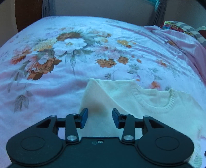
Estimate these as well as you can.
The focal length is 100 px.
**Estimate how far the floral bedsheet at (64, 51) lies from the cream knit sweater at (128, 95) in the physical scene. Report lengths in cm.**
My estimate is 25.9 centimeters.

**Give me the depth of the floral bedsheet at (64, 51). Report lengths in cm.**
It's about 30.7 centimeters away.

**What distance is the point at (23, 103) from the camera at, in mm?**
173 millimeters.

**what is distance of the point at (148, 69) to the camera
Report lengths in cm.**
Roughly 30.9 centimeters from the viewpoint.

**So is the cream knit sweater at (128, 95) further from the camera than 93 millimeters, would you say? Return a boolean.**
true

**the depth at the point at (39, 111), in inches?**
About 6.8 inches.

